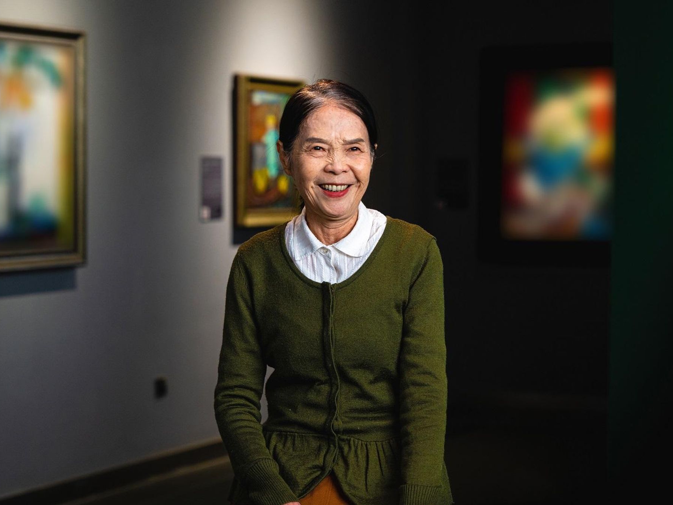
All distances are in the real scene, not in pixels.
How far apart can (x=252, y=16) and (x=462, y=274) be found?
2.40 m

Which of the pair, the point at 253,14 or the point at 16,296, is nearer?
the point at 16,296

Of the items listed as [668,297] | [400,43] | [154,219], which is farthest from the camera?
[400,43]

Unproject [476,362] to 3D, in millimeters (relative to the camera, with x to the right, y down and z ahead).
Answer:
(966, 759, 7110)

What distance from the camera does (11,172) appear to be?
179 inches

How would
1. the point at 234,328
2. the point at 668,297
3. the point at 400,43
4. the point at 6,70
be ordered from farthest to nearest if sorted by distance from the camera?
the point at 400,43
the point at 6,70
the point at 668,297
the point at 234,328

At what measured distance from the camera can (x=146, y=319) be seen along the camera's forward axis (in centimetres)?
530

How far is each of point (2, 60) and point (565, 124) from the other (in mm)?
3805

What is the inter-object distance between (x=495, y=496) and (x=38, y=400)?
7.37 ft

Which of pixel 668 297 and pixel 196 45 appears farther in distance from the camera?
pixel 196 45

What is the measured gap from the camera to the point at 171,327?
215 inches

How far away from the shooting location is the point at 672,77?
10.8 ft

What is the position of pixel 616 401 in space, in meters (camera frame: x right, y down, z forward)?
(0.95, 0.50, 3.46)

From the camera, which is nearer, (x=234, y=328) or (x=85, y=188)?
(x=234, y=328)

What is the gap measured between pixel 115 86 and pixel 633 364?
2.89m

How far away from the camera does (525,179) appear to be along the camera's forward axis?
22.8ft

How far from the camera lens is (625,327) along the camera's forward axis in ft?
11.2

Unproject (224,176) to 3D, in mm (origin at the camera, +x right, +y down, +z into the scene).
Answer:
(-616, -416, 5675)

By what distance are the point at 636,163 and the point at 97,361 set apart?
283cm

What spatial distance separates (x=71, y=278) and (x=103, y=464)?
3.14ft

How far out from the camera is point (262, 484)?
185 cm

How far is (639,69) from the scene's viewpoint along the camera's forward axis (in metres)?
3.38

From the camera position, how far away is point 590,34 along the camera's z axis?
674 centimetres
